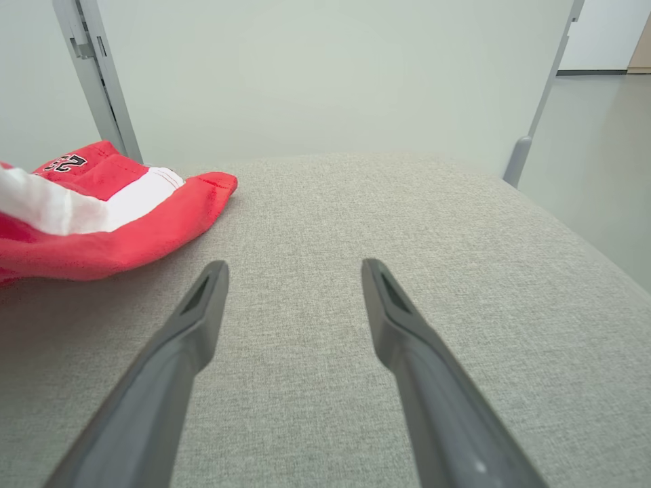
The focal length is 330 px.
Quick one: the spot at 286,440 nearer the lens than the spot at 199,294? no
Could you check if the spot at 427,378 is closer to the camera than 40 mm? no
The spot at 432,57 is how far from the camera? 743 mm
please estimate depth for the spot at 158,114 669 mm
